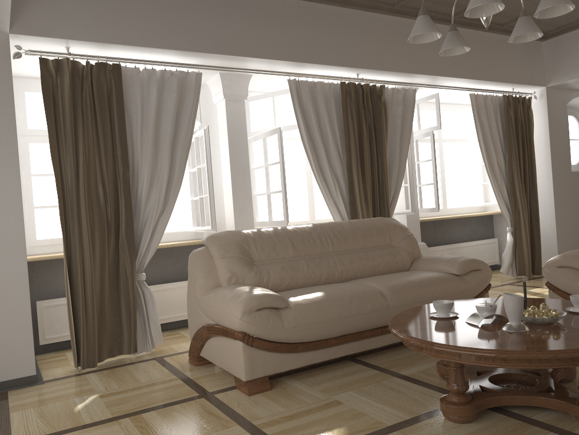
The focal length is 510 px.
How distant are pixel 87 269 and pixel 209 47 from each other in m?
1.94

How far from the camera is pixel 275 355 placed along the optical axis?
2905 mm

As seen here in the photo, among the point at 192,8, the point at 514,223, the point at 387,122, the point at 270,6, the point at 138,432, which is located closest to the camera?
the point at 138,432

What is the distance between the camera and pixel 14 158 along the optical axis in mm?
3308

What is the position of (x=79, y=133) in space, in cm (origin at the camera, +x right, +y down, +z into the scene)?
(-150, -60, 362)

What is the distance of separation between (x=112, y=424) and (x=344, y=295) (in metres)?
1.49

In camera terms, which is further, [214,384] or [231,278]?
[231,278]

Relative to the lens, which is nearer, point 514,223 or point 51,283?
point 51,283

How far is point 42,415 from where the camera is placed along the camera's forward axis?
2.74m

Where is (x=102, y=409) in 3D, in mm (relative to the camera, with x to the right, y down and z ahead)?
(-1021, 1048, 2768)

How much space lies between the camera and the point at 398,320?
2.64 m

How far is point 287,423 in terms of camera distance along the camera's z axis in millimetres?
2404

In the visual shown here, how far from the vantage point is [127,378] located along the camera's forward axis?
10.8ft

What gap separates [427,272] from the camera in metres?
3.75

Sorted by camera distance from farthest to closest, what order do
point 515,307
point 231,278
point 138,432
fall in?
point 231,278, point 138,432, point 515,307

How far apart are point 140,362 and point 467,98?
519 centimetres

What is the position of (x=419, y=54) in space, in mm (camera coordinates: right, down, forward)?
(1331, -1667, 5180)

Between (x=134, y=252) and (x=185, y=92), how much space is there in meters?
1.36

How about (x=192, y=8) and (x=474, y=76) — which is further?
(x=474, y=76)

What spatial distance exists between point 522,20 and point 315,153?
92.3 inches

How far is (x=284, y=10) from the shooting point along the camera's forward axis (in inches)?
172

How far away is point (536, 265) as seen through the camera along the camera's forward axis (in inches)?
242

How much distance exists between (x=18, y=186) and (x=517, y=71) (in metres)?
5.40
